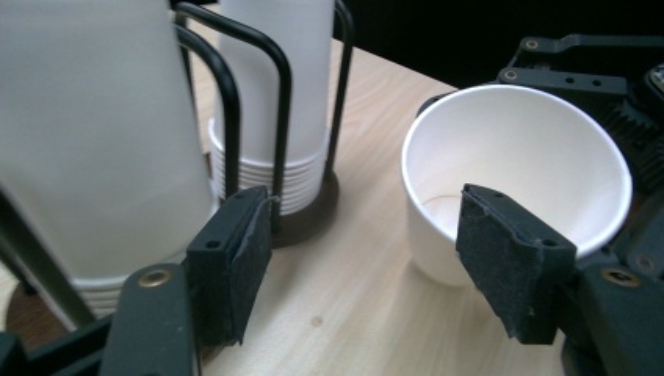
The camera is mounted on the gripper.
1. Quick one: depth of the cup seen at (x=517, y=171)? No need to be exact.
16 centimeters.
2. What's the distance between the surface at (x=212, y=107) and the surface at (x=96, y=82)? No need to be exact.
26 centimeters.
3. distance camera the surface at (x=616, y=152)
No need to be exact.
12 centimeters.
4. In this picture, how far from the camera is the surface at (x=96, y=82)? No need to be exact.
8 centimeters.
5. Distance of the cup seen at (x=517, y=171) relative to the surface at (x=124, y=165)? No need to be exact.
16 centimeters.
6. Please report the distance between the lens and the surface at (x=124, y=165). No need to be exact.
10 centimeters.
